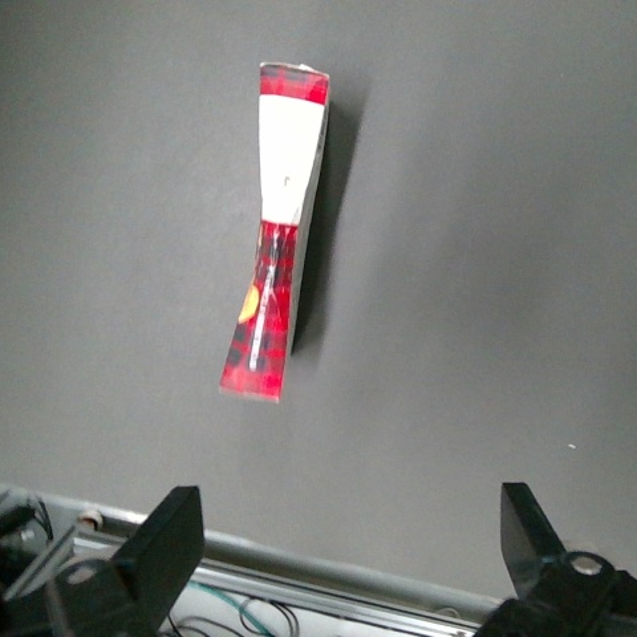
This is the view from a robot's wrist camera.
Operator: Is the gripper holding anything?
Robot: No, it's empty.
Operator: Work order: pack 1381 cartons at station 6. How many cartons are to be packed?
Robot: 1381 cartons.
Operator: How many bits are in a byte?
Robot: Eight bits.
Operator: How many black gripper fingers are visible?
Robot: Two.
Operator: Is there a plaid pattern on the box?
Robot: Yes, red and black plaid.
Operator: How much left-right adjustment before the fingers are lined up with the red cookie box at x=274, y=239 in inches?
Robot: 2.3 inches to the left
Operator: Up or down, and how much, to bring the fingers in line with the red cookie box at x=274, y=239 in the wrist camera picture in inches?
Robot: 3.1 inches up
